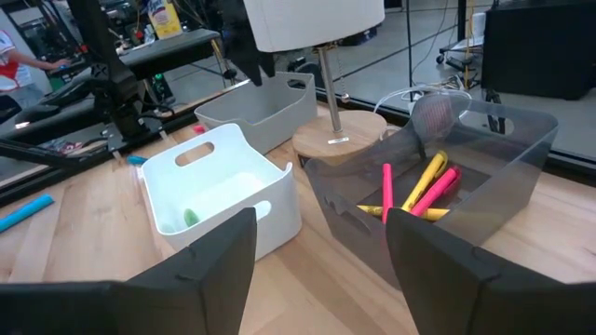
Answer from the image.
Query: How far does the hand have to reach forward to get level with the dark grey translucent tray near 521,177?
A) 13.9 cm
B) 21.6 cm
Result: A) 13.9 cm
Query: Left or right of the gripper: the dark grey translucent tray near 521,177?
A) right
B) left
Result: A) right
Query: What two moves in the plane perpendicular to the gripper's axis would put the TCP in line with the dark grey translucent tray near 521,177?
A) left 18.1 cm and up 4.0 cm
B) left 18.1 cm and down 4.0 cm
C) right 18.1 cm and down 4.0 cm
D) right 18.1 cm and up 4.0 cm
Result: C) right 18.1 cm and down 4.0 cm
